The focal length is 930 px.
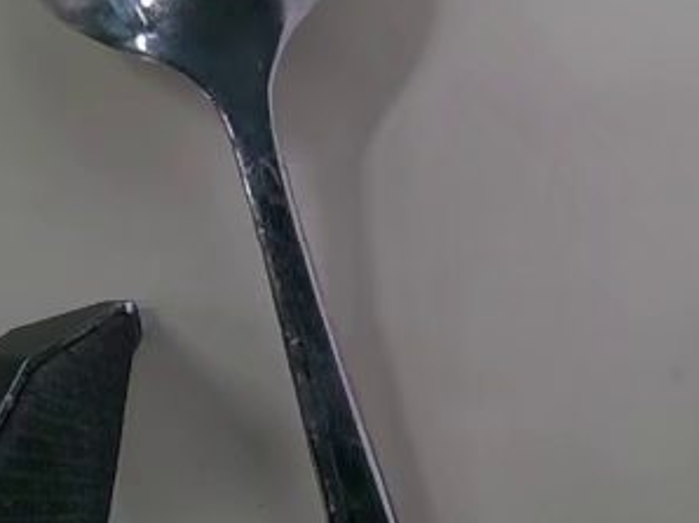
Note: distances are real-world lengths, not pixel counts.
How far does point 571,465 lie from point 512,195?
0.103 ft

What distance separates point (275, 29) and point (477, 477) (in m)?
0.054

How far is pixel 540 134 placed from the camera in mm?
111

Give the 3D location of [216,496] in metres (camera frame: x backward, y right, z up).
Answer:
(-0.098, -0.014, -0.025)

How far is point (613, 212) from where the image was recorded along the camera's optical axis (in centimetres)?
10.9

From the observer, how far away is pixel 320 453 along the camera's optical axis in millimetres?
94

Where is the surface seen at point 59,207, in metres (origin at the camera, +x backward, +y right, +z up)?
(-0.106, -0.033, 0.006)

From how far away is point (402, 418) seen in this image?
0.334 feet

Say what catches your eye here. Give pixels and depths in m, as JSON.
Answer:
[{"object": "metal spoon", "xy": [280, 280], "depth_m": 0.099}]

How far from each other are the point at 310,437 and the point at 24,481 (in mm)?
32

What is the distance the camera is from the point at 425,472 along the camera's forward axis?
0.101 meters

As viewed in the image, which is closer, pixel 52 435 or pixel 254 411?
pixel 52 435

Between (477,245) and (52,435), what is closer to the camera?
(52,435)

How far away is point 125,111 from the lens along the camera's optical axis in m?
0.109

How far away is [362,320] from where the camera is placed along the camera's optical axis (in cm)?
10.4

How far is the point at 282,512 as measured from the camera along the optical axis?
3.87 inches
